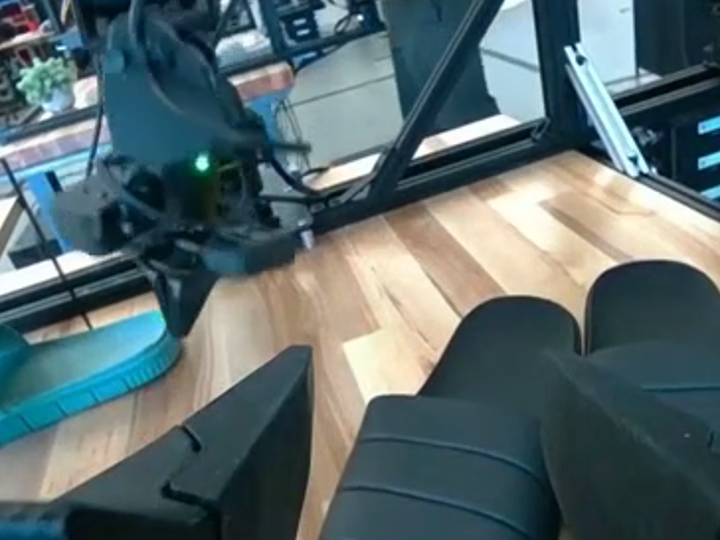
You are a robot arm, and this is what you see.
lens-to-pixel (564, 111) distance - 664 mm
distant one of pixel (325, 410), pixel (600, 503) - pixel (325, 410)
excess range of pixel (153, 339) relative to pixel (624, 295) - 119 mm
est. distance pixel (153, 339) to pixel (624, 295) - 344 mm
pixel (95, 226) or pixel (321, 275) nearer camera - pixel (95, 226)
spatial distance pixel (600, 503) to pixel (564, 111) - 640 mm
